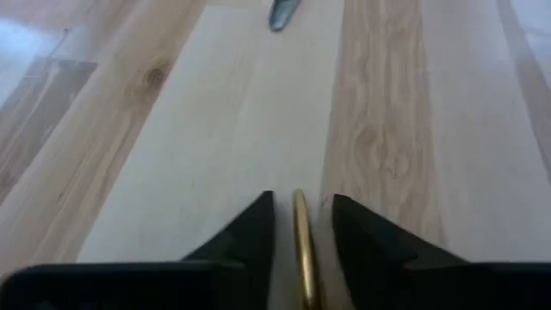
Prompt: Need the left-right offset of the thin gold stick at x=301, y=250 wrt the fingertips.
Response: left: 0.3 centimeters

Prompt: Guess how far the thin gold stick at x=301, y=250 is from the lens.
Response: about 8.6 centimeters

